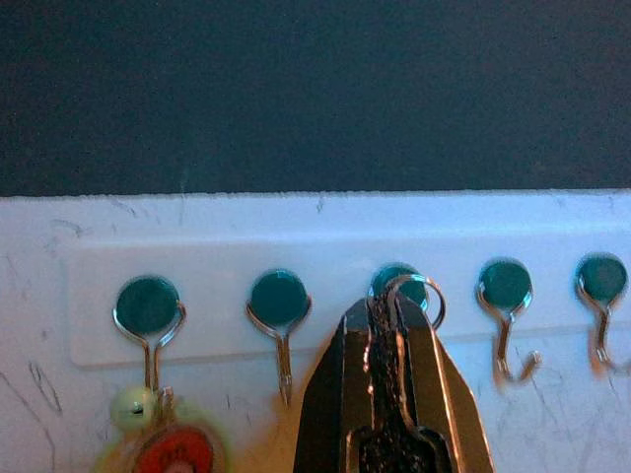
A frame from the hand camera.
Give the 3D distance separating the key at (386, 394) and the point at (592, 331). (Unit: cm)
13.3 cm

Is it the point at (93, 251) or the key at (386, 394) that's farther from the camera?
the point at (93, 251)

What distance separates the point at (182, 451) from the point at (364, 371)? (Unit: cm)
8.9 cm

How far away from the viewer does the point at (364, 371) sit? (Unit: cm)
7.8 cm

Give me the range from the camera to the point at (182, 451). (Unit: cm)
13.3 cm

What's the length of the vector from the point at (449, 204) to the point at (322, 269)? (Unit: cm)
5.6 cm

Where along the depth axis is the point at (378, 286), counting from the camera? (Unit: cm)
14.6 cm

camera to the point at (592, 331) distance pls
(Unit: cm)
16.4 cm

